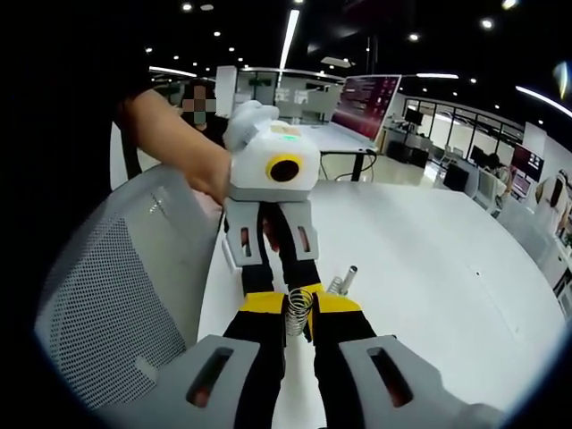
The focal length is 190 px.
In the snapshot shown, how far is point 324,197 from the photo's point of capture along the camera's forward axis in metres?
0.539

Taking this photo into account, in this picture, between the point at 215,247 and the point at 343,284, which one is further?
the point at 215,247

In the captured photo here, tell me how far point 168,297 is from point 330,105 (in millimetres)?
6075

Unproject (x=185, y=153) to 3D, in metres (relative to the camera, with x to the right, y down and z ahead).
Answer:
(-0.145, -0.077, 0.217)

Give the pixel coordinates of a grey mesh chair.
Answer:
(116, 286)

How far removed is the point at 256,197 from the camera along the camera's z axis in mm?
157

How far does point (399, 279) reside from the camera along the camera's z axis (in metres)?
0.292

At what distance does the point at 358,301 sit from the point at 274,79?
243.15 inches

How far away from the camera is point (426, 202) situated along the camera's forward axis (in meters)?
0.601

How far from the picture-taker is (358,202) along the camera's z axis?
21.01 inches

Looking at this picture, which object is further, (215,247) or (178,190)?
(215,247)

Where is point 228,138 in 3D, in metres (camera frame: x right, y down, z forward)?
(-0.053, -0.059, 0.140)

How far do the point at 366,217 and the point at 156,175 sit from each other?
467 millimetres

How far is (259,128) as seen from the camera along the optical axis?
0.429ft

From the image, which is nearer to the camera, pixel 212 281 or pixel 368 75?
pixel 212 281

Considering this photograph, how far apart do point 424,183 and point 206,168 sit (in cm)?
418.9

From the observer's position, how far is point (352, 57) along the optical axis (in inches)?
147.85

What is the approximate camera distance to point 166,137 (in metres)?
0.208
